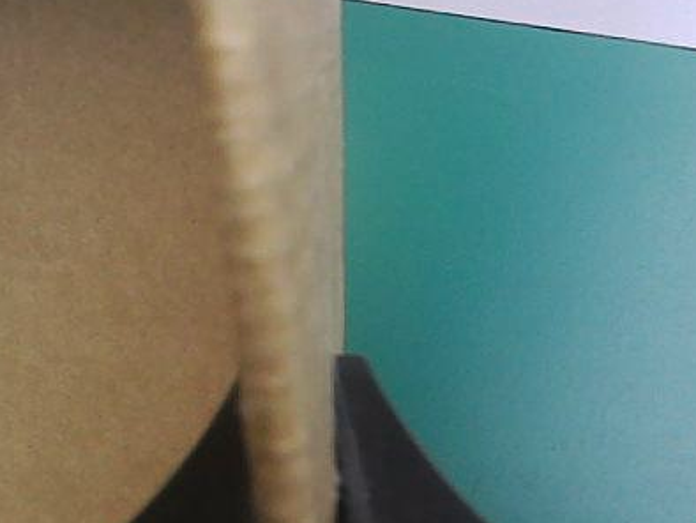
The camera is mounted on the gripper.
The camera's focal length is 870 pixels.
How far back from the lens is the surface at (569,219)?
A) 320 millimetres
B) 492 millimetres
B
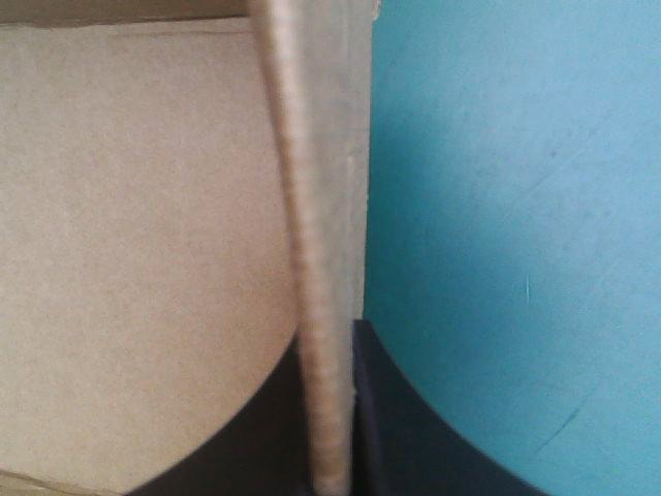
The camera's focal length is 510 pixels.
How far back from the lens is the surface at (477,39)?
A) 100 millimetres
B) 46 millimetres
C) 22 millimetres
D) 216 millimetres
D
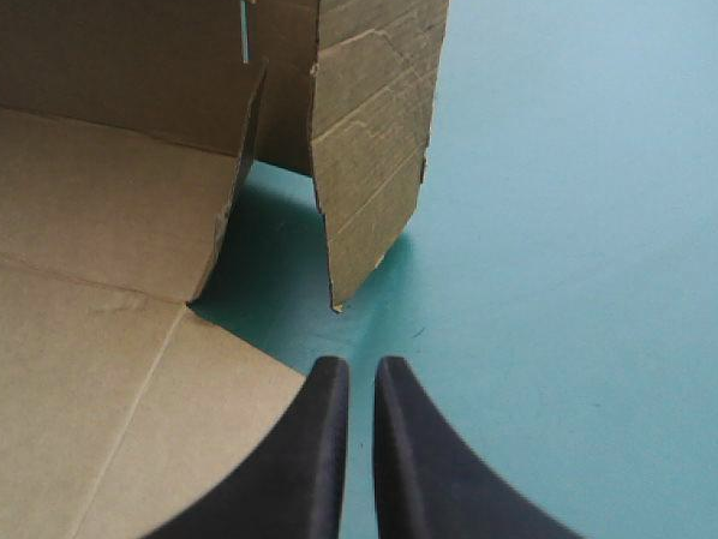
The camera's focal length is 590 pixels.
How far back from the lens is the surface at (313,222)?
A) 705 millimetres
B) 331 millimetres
B
